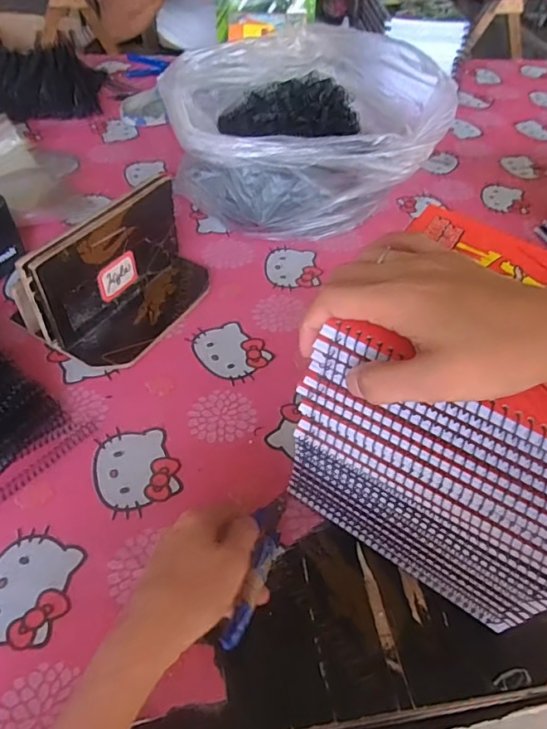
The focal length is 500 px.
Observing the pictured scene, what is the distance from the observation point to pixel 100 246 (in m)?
0.516

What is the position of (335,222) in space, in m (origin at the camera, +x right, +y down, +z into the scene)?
(0.084, -0.194, 0.683)

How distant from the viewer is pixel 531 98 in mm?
1082

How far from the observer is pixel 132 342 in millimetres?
548

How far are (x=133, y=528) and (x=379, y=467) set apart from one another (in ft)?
0.737

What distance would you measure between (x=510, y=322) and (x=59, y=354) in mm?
469

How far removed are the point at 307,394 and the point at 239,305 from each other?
0.308m

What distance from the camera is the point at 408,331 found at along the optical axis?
0.246 metres

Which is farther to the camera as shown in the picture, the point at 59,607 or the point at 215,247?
the point at 215,247

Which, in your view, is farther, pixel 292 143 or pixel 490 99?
pixel 490 99

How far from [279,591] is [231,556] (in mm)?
102

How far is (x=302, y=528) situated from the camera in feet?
1.421

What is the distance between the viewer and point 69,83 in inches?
35.98

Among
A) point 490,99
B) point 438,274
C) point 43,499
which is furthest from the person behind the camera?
point 490,99

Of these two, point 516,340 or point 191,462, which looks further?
point 191,462

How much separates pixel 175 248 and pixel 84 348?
0.579 ft

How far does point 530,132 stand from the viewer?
0.999 meters

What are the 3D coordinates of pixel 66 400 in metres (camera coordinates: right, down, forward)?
(-0.208, 0.036, 0.503)

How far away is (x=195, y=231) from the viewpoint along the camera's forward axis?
0.702m

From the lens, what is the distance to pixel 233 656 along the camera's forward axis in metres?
0.367

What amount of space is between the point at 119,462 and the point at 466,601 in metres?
0.315

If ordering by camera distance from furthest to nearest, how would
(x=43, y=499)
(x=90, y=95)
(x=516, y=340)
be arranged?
(x=90, y=95), (x=43, y=499), (x=516, y=340)

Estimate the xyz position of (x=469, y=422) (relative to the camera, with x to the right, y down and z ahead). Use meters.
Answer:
(0.101, 0.030, 0.258)
